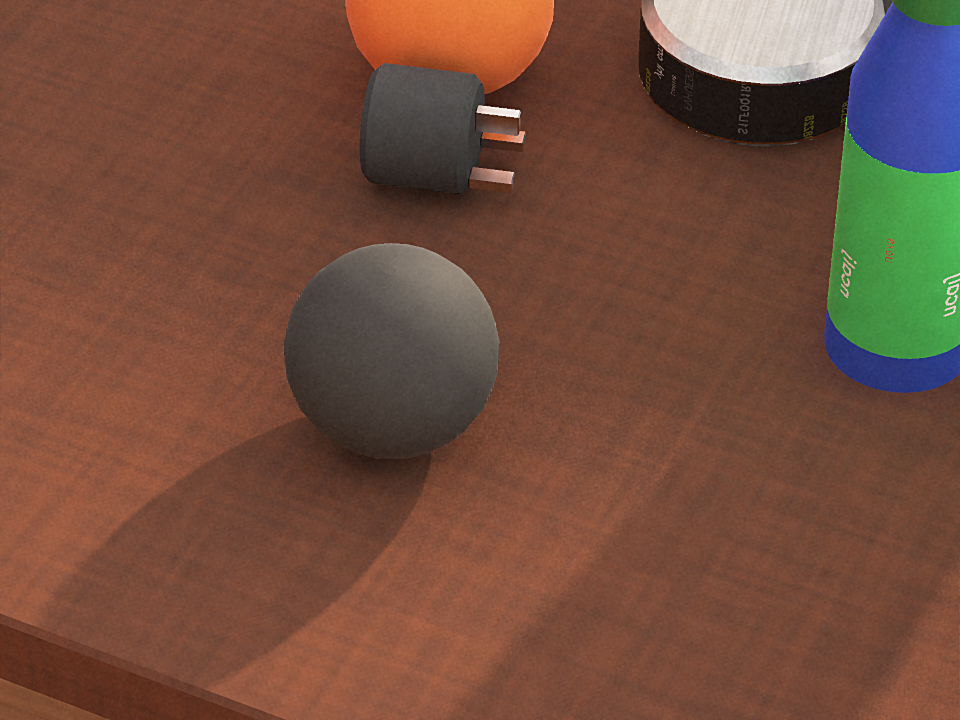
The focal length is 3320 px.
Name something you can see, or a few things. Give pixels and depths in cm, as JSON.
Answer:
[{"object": "plug", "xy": [433, 131], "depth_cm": 110.5}, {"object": "can", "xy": [754, 64], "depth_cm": 113.0}]

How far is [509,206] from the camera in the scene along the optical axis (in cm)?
112.9

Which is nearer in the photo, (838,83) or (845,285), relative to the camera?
(845,285)

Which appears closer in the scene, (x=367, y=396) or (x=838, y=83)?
(x=367, y=396)

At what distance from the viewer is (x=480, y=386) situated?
101.1 cm

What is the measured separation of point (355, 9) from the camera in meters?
1.14

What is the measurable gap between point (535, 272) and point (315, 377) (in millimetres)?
126

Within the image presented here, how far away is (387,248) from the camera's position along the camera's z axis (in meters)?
1.02

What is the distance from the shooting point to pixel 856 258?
1.03 metres

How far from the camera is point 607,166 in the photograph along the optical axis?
114.4 centimetres

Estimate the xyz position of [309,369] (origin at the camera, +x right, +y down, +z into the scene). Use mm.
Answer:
(-52, 3, 1004)

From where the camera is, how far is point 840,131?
1.16m

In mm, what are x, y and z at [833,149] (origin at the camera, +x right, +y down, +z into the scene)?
(123, -73, 1152)

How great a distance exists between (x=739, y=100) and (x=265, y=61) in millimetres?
174

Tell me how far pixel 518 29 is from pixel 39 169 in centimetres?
17.2

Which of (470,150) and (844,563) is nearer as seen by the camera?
(844,563)

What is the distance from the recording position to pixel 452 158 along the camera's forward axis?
1108 millimetres

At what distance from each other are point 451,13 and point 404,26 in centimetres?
1.7
